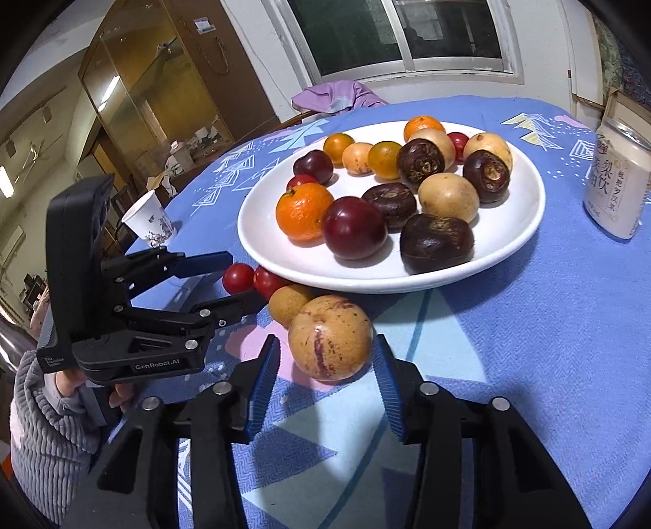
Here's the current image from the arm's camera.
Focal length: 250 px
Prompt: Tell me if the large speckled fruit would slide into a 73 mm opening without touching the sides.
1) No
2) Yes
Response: 2

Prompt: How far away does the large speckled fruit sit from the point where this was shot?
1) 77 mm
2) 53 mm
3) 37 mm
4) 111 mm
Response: 4

